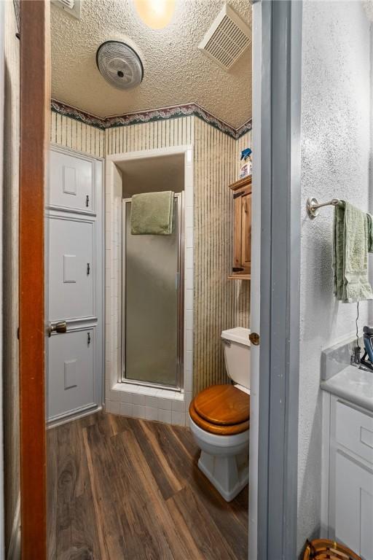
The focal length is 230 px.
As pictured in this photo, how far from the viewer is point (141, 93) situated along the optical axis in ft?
5.42

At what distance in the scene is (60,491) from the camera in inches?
48.4

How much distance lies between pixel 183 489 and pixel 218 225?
176cm

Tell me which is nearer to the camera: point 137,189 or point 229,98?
point 229,98

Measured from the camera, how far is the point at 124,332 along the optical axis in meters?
2.07

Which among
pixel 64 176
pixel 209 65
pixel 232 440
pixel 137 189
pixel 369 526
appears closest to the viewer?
pixel 369 526

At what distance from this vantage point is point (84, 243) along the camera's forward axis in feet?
6.18

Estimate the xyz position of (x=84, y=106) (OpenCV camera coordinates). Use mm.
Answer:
(-786, -1344, 1773)

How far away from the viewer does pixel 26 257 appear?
453mm

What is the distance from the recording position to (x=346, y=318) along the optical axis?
3.57 feet

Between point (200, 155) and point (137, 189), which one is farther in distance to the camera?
point (137, 189)

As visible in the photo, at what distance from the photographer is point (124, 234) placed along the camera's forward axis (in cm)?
210

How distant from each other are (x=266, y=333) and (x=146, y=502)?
116 cm

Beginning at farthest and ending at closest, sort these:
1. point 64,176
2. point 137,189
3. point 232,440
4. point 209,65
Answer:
point 137,189 → point 64,176 → point 209,65 → point 232,440

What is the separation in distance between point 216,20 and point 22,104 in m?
1.30

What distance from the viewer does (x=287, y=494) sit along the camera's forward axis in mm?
717

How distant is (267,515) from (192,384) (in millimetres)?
1041

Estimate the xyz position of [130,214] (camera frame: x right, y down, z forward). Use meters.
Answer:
(-0.49, -0.58, 2.02)

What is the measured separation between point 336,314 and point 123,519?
139 centimetres

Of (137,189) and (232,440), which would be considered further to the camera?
(137,189)

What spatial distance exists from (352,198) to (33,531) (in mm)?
1588

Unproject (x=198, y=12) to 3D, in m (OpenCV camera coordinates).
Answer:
(0.06, -1.32, 1.13)

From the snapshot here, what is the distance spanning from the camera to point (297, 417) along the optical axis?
2.48 ft
